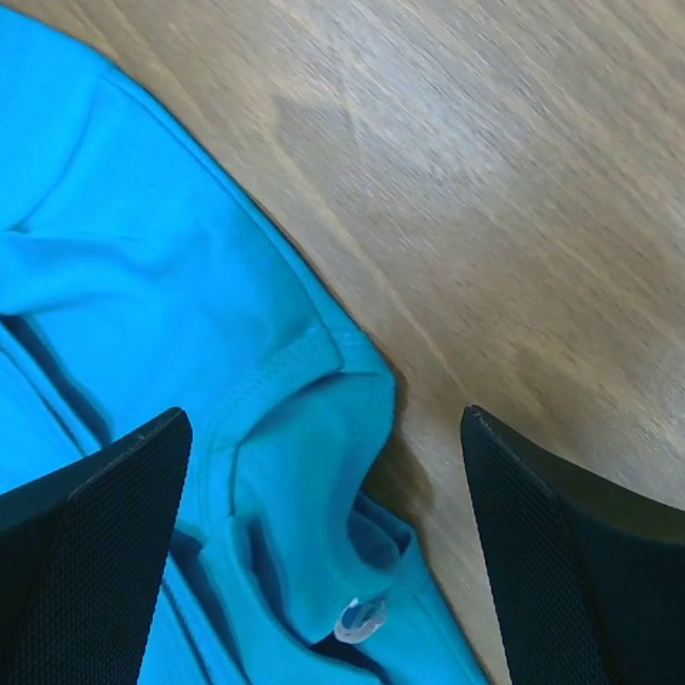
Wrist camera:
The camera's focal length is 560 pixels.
The length of the small white label is what? Roughly is fine. Write numbers in words. It may not be in the frame, in which case answer not visible. -> twenty millimetres
